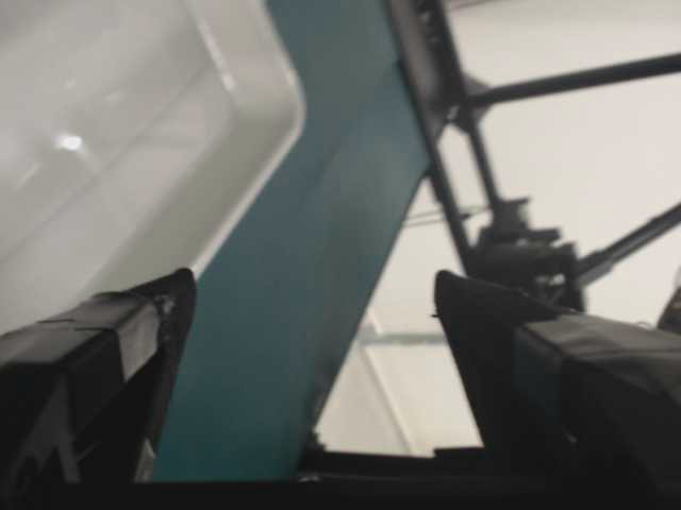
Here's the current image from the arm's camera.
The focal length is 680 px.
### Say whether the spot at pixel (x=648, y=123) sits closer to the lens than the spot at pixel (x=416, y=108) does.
Nope

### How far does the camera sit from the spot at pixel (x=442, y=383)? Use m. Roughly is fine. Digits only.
2.4

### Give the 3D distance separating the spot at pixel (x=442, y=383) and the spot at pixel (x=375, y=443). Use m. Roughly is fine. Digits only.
0.4

